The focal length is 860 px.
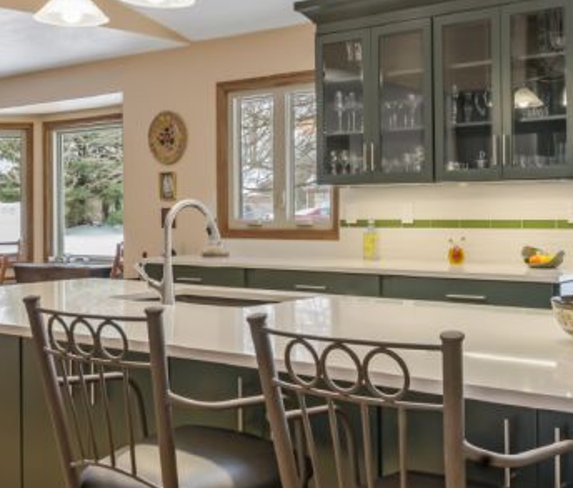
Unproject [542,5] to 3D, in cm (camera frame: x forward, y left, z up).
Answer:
(419, -126, 117)

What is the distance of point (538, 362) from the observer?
5.87 feet

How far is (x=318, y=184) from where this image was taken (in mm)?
5208

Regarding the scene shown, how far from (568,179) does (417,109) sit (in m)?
0.96

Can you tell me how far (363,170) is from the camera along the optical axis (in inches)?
195

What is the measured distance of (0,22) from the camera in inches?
229

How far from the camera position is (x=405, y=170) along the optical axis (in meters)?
4.78

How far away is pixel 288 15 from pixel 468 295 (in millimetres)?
2402

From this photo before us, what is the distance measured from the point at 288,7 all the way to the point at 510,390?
4.31 m

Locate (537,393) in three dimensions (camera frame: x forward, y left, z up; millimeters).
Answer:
(1500, -445, -266)

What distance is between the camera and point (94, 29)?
587cm

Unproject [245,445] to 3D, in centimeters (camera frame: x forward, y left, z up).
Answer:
(201, 9, -47)

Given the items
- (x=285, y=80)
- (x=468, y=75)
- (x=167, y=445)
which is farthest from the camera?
(x=285, y=80)

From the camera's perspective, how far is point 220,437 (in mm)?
2071

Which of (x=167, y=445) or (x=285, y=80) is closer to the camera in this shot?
(x=167, y=445)

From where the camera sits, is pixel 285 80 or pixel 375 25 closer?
pixel 375 25

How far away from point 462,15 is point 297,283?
5.56 feet

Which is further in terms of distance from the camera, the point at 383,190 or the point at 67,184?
the point at 67,184

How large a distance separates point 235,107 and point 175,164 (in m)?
0.65

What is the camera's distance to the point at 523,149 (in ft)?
14.2

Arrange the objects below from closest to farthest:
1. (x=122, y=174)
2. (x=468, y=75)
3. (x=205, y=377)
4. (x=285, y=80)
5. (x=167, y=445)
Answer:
(x=167, y=445) → (x=205, y=377) → (x=468, y=75) → (x=285, y=80) → (x=122, y=174)

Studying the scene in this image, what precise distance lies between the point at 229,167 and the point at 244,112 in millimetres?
401

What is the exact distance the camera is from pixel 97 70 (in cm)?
706
